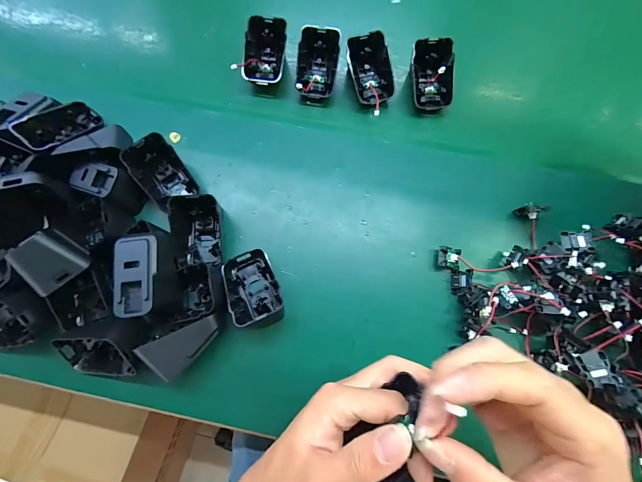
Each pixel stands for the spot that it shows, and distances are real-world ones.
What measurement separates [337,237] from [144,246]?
168 mm

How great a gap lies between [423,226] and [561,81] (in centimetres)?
70.0

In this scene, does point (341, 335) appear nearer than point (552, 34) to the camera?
Yes

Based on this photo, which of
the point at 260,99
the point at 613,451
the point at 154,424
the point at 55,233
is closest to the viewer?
the point at 613,451

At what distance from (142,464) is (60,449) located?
5.65 inches

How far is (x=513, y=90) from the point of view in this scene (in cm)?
79.3

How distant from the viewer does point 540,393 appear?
136 millimetres

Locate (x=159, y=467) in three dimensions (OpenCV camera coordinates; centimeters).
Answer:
(-35.7, 50.1, 69.1)

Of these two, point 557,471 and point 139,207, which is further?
point 139,207

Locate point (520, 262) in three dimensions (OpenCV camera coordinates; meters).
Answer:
(0.172, 0.019, 0.271)

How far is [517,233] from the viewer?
1.006ft

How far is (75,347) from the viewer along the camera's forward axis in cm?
27.4

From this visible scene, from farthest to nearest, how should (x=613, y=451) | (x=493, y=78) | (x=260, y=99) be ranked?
(x=493, y=78) > (x=260, y=99) > (x=613, y=451)

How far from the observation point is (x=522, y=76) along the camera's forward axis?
77.5cm

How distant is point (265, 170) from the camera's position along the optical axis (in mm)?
327

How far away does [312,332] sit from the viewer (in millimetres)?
289

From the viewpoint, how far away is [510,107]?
80.1 cm

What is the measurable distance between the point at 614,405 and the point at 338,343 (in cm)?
21.9

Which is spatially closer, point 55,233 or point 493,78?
point 55,233

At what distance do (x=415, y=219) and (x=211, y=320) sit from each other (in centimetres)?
21.1

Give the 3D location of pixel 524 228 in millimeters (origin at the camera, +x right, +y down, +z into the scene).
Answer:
(198, -12, 306)

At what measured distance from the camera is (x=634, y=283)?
273mm

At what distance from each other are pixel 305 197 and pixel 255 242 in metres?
0.068
